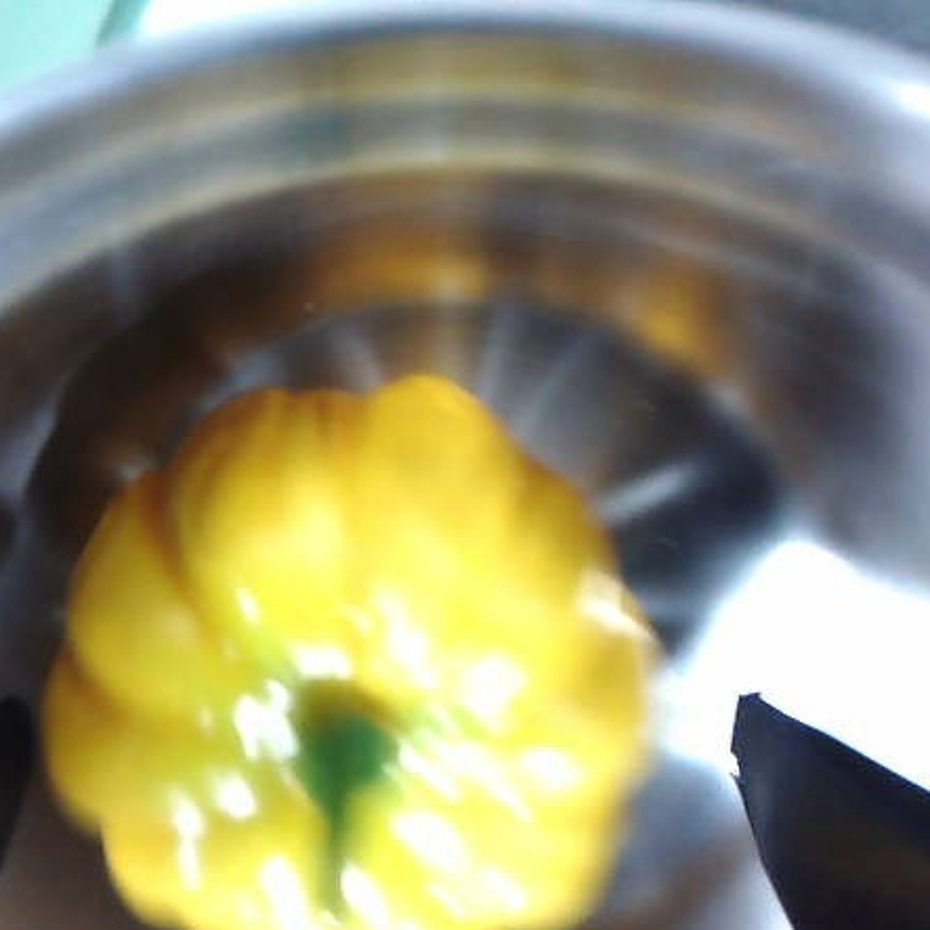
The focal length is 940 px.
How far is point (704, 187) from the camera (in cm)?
17.4
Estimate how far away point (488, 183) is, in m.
0.166
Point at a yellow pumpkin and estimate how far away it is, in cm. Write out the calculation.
Pixel: (353, 672)
Edges: (106, 854), (603, 533)
Apparent span = sqrt((603 - 106)^2 + (854 - 533)^2) = 592 px
True span ≈ 7.7 cm
Depth = focal length * true span / apparent span = 940 * 7.7 / 592 = 12.2 cm
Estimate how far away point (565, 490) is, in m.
0.126
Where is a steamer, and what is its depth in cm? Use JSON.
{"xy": [324, 87], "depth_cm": 14.7}
